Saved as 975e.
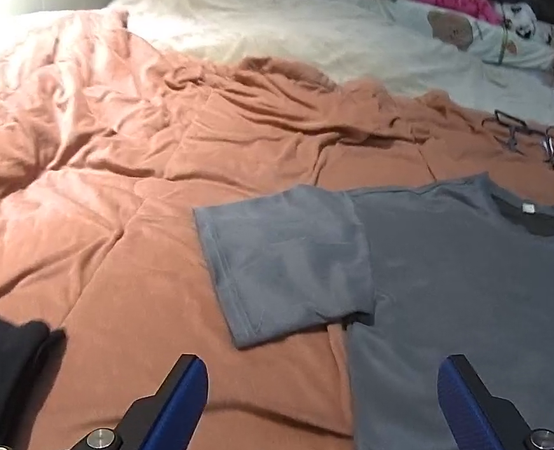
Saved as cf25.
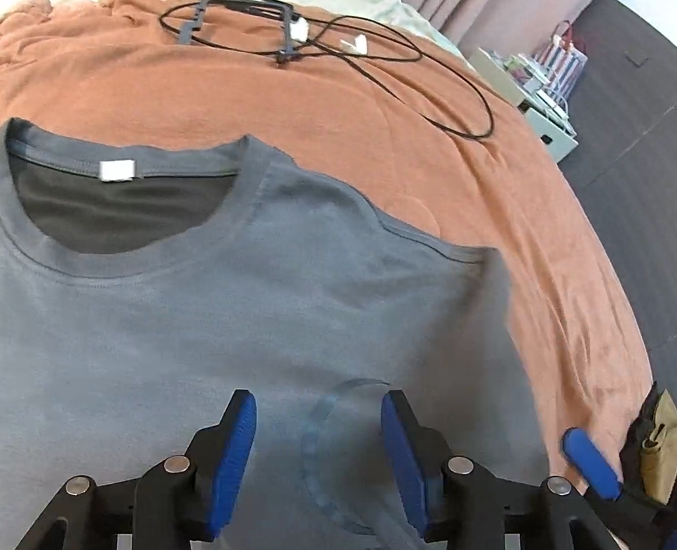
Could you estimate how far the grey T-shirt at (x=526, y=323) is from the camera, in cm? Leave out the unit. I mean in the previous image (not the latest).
33.5

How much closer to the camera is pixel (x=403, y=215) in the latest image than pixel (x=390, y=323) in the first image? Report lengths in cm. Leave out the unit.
5.6

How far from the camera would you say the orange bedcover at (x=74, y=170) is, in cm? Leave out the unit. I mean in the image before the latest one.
52.3

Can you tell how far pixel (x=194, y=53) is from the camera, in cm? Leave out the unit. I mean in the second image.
23.6

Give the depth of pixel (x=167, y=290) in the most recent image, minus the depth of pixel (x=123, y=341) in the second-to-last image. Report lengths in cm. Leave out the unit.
-13.8

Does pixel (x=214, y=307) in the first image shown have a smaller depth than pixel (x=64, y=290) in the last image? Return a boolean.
false

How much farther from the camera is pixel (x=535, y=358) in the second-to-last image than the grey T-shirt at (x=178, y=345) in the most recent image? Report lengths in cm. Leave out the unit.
14.4

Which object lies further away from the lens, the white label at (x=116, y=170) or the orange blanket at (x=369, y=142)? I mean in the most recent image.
orange blanket

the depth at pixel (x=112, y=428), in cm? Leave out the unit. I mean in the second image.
11.9

